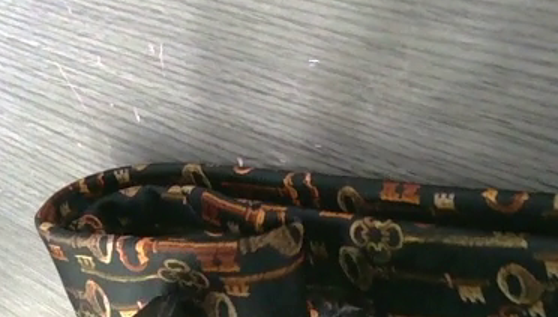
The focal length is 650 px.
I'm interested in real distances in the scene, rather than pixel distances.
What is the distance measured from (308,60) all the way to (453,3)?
33mm

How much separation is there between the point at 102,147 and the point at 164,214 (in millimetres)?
40

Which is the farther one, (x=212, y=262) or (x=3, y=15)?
(x=3, y=15)

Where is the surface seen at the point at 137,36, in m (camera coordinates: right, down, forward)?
(-0.034, -0.029, 0.160)

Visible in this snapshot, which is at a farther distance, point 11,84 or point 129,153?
point 11,84

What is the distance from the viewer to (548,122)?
0.111 meters

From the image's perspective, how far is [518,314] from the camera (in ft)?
0.385

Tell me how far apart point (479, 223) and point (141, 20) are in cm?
9.0

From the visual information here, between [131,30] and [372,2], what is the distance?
0.067 m

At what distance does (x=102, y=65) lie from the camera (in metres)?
0.173

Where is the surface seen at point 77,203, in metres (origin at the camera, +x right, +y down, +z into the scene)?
(-0.053, 0.012, 0.168)

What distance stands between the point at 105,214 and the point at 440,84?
91 millimetres

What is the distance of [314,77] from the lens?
0.135 metres

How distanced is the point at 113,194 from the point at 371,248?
0.073 metres

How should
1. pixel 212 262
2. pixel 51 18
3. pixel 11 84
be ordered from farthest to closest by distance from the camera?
pixel 11 84
pixel 51 18
pixel 212 262

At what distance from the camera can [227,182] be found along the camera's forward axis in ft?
0.517

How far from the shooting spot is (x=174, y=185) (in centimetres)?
16.3

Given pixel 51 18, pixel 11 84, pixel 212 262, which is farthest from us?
pixel 11 84

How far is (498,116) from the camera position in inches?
4.55

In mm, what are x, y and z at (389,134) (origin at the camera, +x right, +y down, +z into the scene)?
(22, -4, 131)

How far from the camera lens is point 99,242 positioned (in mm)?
146

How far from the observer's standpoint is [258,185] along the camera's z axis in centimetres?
15.2

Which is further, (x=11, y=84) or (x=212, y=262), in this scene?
(x=11, y=84)
